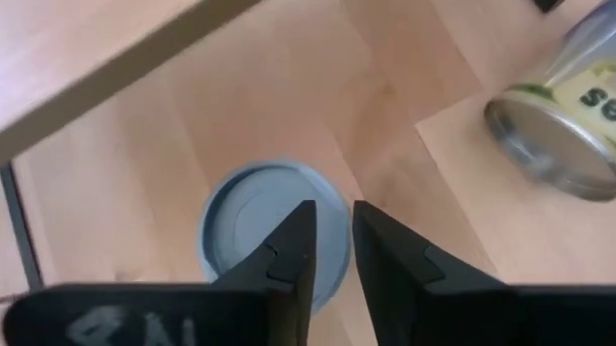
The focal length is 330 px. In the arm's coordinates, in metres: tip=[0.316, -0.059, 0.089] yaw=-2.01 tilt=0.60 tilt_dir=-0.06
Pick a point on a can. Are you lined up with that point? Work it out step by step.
Can: at (558, 118)
Spot straight below the gripper: (341, 219)
Error right in the image ≈ 0.082 m
Error up in the image ≈ 0.039 m
Image right, in the arm's axes = (cos(yaw), sin(yaw)) = (cos(-2.01), sin(-2.01)) = (-0.425, -0.905)
Image up, in the arm's axes = (-sin(yaw), cos(yaw)) = (0.905, -0.425)
Move = error right × image right + error up × image up = 0.082 × (-0.425, -0.905) + 0.039 × (0.905, -0.425) = (0.000, -0.091) m
Goal = tip + move = (0.316, -0.059) + (0.000, -0.091) = (0.316, -0.150) m
Distance to move = √(0.000² + (-0.091)²) = 0.091 m
Lined up (within 0.02 m)? 0.091 ≥ 0.02, so no
